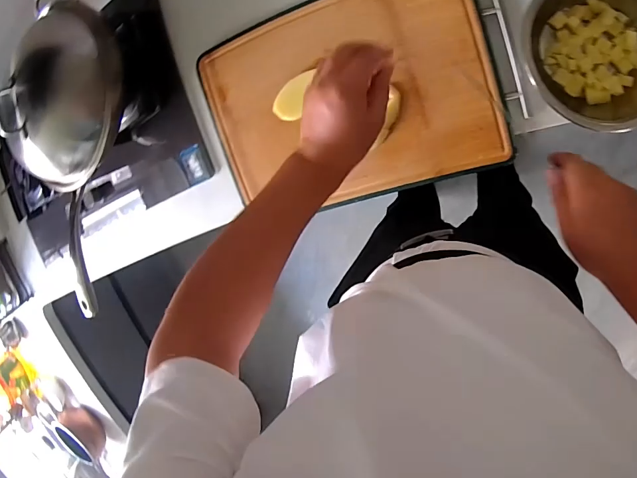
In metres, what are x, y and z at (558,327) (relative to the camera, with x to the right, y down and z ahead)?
(0.174, 0.066, 0.257)

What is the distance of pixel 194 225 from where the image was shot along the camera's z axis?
82.7cm

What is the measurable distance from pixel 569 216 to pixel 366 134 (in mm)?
217

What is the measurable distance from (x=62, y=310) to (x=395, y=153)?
3.952ft

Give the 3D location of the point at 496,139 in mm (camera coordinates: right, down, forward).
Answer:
(242, -143, 518)

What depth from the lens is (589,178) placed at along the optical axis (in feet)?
1.021

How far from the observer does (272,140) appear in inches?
24.87

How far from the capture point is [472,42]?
0.476 meters

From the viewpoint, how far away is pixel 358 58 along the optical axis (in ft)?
1.254

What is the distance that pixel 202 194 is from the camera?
2.756ft

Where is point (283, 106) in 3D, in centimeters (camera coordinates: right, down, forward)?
(-5.7, -19.1, 57.3)

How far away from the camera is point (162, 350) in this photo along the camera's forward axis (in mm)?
351

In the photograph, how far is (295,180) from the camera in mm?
418

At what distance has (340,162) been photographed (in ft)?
1.350
